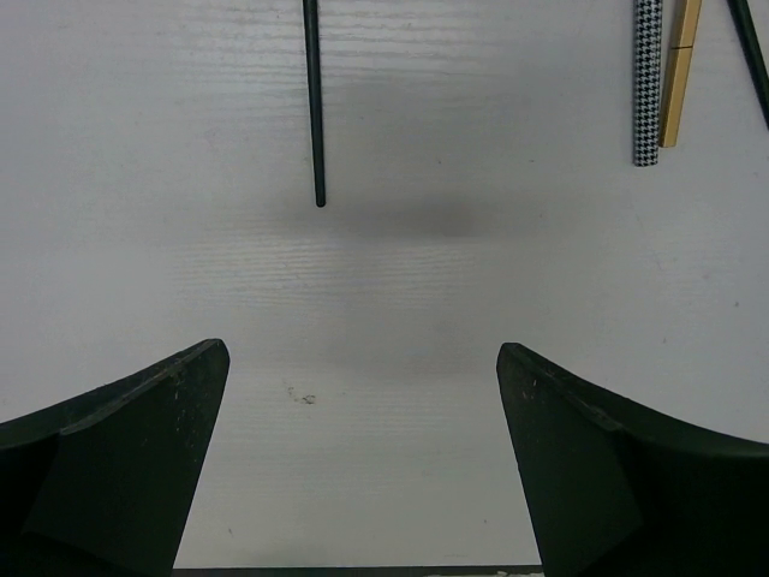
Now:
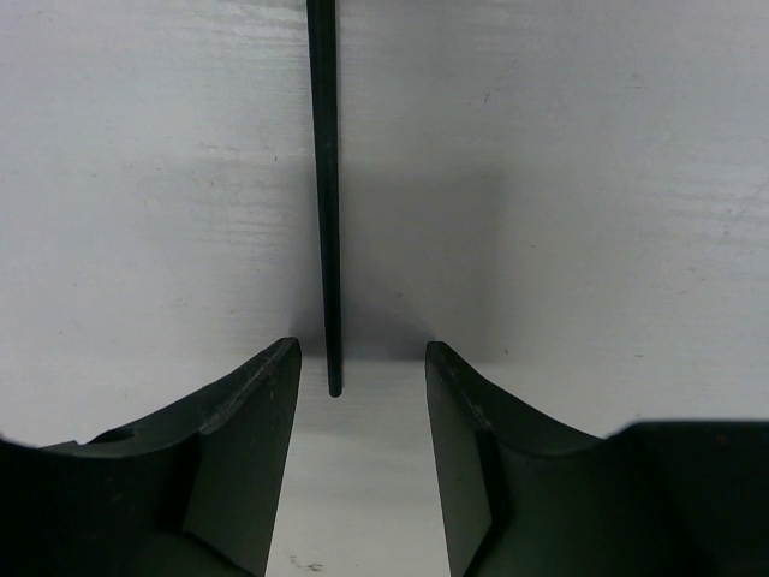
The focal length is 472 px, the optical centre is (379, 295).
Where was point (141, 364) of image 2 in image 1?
[177, 189]
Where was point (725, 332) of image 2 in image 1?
[587, 136]
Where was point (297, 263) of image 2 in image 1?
[292, 94]
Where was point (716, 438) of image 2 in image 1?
on the gripper
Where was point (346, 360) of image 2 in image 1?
[328, 174]
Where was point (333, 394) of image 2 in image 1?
[318, 204]
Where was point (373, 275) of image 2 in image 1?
[343, 100]
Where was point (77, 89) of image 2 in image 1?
out of view
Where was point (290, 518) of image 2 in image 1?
[288, 342]
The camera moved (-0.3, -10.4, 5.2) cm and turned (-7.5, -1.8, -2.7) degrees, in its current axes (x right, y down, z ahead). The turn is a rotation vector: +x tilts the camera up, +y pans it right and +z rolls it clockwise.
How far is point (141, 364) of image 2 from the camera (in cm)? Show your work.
Same point in image 1: (177, 189)
Lens distortion: small
Without the rotation = (177, 189) rotated by (7.5, 1.8, 2.7) degrees = (193, 114)
Shift in y = 114 - 364 = -250 px
Pixels from centre = 114 - 295 = -181 px
Depth = (focal length · move down - pixels from centre · move ahead) / shift = (472 · (-10.4) - (-181) · 5.2) / (-250) = (-4908.8 - (-941.2)) / (-250) = -3967.6 / (-250) = 15.9 cm
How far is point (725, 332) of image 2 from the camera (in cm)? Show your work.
Same point in image 1: (587, 136)
Lens distortion: small
Without the rotation = (587, 136) rotated by (7.5, 1.8, 2.7) degrees = (626, 72)
Shift in y = 72 - 332 = -260 px
Pixels from centre = 72 - 295 = -223 px
Depth = (focal length · move down - pixels from centre · move ahead) / shift = (472 · (-10.4) - (-223) · 5.2) / (-260) = (-4908.8 - (-1159.6)) / (-260) = -3749.2 / (-260) = 14.4 cm
